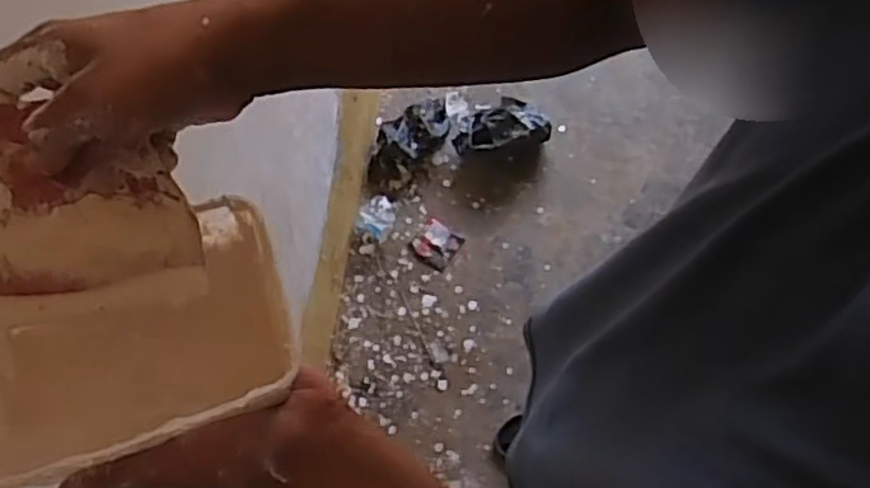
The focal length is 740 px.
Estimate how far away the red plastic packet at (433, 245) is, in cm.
159.0
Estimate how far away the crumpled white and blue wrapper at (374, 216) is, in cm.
159.3
